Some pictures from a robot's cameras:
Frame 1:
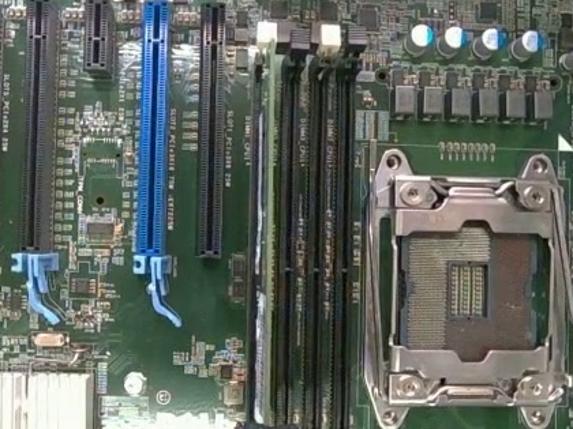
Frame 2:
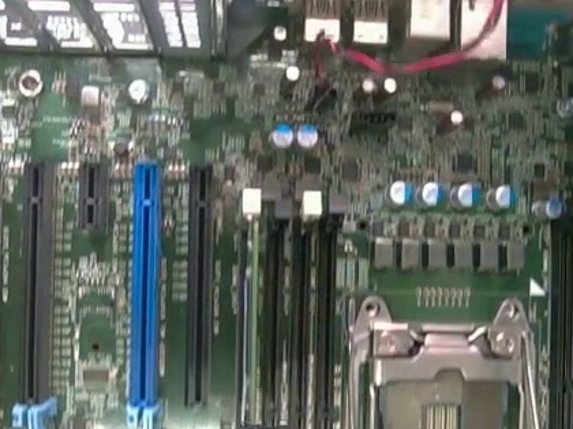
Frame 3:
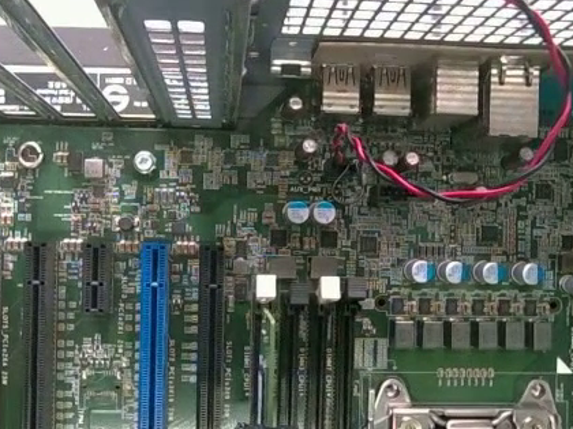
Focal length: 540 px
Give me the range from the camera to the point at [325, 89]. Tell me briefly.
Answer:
Roughly 7.4 inches.
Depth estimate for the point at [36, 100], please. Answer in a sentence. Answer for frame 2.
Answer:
That's 8.0 inches.
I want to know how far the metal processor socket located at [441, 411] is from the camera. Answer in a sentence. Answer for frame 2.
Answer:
It's about 8.3 inches away.
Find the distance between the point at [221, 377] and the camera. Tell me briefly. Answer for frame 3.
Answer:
Estimated at 7.6 inches.
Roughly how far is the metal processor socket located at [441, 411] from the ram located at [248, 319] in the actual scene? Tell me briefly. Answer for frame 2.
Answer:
Best guess: 3.5 inches.
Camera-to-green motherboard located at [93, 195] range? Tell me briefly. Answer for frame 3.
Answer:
Maybe 7.6 inches.
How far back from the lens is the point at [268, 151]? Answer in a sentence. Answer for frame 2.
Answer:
The point at [268, 151] sits about 8.4 inches away.
